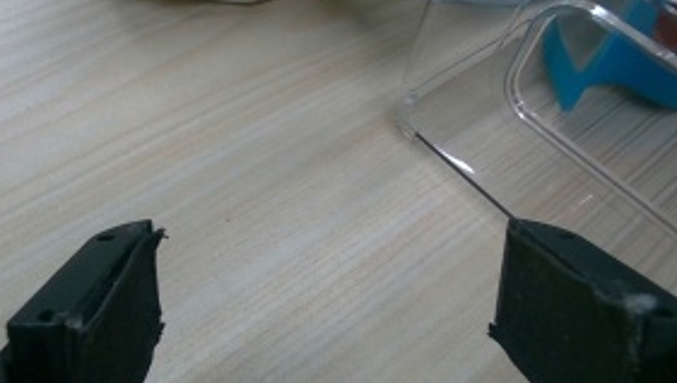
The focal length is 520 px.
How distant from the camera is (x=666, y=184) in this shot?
18.5 centimetres

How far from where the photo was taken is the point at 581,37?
203 millimetres

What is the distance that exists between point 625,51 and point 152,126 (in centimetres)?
16.7

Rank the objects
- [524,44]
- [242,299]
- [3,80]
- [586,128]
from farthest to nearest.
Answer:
1. [524,44]
2. [586,128]
3. [3,80]
4. [242,299]

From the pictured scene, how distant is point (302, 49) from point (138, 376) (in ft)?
0.478

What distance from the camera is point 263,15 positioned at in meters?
0.208

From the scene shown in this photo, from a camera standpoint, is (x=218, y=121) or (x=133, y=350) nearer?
(x=133, y=350)

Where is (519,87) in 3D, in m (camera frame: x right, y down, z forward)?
(0.066, -0.038, 0.203)

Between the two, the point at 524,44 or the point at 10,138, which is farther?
the point at 524,44

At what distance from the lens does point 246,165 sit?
0.165m

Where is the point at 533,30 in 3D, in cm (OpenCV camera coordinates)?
(7.8, -6.5, 22.2)

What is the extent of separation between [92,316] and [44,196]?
100mm

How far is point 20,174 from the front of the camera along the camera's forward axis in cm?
15.0

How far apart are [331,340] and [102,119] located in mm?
103

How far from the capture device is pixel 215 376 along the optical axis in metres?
0.126

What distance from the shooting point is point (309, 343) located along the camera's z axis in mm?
135

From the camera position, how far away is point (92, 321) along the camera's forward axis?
0.064 meters

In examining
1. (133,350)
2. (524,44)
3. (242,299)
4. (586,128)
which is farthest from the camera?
(524,44)

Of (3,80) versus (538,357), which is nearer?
(538,357)

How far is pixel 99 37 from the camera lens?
189 millimetres

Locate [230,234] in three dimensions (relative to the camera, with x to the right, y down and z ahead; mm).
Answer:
(-32, 13, 149)

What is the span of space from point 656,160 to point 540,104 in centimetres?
4.2

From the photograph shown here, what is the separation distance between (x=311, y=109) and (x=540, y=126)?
0.266 feet
